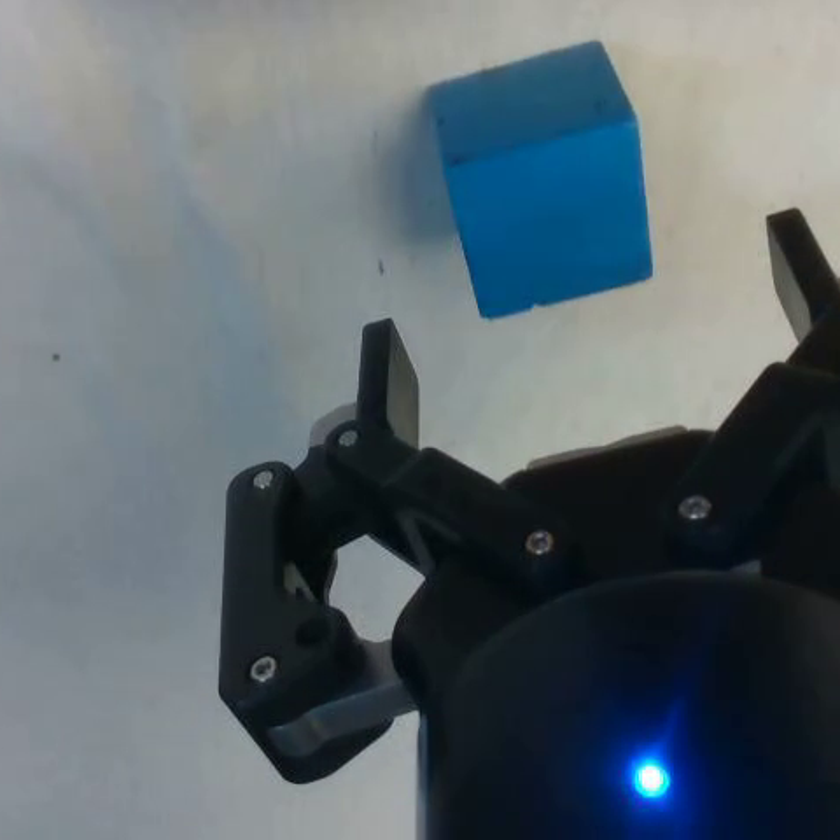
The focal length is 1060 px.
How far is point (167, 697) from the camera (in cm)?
47.7
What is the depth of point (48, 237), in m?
0.326
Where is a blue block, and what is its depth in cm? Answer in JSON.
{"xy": [538, 132], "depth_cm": 26.8}
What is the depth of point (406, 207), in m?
0.328
